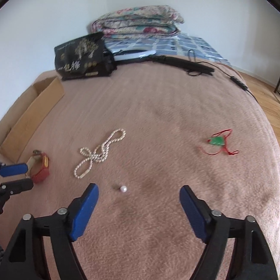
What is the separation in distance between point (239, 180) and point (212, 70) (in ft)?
1.111

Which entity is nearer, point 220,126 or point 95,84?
point 220,126

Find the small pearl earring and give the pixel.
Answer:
[123, 189]

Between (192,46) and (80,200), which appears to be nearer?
(80,200)

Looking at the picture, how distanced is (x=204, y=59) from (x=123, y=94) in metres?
0.418

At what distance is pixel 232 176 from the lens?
6.07 inches

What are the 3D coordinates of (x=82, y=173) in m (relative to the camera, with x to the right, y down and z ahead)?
(-0.084, 0.049, 0.178)

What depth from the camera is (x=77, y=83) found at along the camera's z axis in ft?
1.234

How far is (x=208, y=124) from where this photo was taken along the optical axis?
0.705 ft

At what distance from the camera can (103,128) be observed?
23.1 cm

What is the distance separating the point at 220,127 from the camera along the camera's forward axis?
0.210 m

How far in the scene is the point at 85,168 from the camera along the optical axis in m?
0.185

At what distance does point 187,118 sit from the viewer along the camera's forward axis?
0.747 ft

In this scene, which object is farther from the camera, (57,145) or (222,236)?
(57,145)

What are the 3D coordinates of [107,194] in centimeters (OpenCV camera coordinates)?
(-4.3, 7.1, 16.0)

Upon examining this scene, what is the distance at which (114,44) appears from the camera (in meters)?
0.784

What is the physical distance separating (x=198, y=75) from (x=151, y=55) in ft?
0.638

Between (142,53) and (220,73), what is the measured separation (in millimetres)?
283
